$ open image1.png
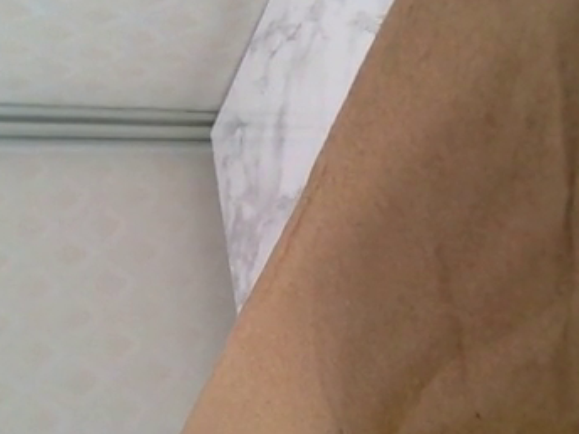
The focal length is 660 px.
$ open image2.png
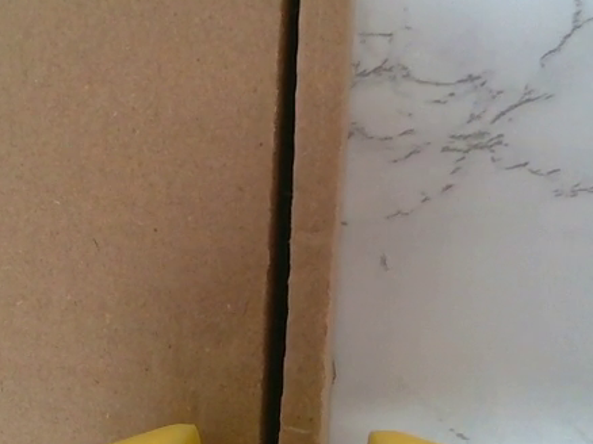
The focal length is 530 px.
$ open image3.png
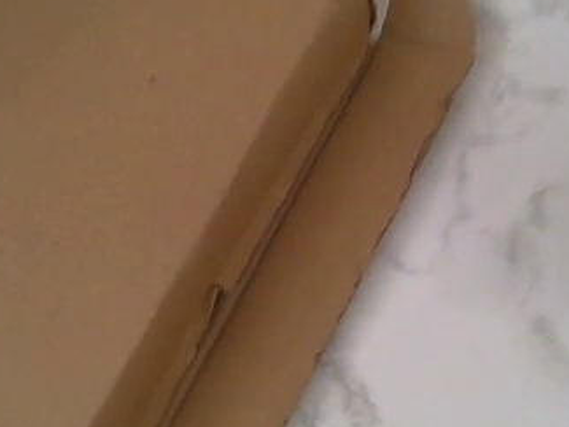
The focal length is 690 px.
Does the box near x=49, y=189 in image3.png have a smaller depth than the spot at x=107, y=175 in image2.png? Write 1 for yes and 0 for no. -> 0
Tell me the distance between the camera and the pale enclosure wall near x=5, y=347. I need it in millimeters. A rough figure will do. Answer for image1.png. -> About 673 millimeters.
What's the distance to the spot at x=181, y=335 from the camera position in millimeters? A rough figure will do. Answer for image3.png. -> About 268 millimeters.
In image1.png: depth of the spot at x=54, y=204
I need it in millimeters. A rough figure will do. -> About 743 millimeters.
